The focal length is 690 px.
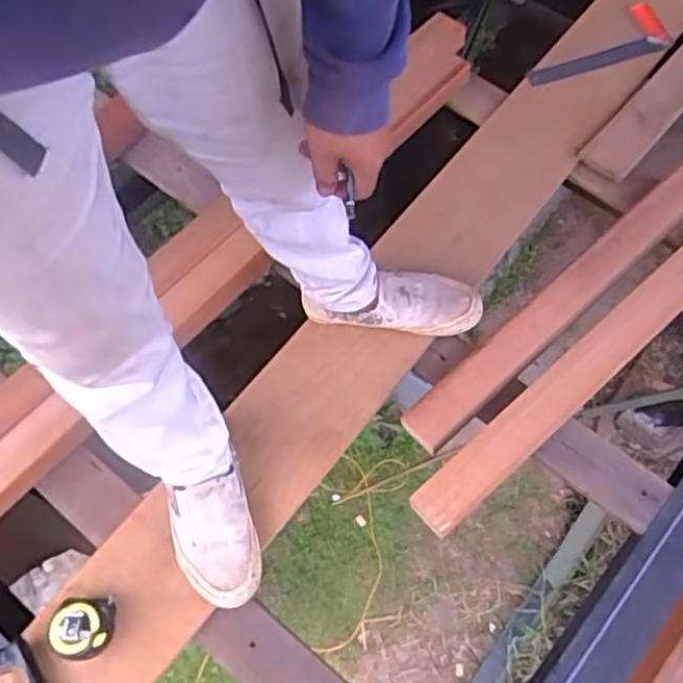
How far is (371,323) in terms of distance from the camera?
3.510ft

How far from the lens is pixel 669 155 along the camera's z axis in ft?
3.978

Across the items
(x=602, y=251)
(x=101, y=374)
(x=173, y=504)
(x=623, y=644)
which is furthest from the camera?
(x=602, y=251)

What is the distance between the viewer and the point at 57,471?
42.10 inches

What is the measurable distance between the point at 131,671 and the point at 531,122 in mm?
1118

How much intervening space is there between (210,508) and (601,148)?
35.98 inches

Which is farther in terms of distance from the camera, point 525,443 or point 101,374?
point 525,443

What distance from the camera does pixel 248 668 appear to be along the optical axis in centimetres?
89.9

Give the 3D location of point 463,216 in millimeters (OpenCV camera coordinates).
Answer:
(219, -220, 1217)

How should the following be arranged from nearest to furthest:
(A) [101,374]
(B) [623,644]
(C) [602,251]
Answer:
(A) [101,374] < (B) [623,644] < (C) [602,251]

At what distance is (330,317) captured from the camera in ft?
3.586

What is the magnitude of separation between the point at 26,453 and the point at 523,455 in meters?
0.727

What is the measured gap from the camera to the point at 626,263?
3.639ft

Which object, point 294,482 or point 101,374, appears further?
point 294,482

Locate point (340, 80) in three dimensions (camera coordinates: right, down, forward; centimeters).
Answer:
(0.2, -20.7, 57.3)

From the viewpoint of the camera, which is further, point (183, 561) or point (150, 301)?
point (183, 561)

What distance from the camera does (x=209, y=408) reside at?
3.020 feet

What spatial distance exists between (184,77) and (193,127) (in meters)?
0.057

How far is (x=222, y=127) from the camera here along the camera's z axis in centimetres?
69.3

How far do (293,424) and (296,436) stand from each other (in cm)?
2.2

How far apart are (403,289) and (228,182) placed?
367mm

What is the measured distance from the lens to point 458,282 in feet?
3.568

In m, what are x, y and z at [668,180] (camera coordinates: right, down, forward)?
(0.577, -0.283, 1.172)
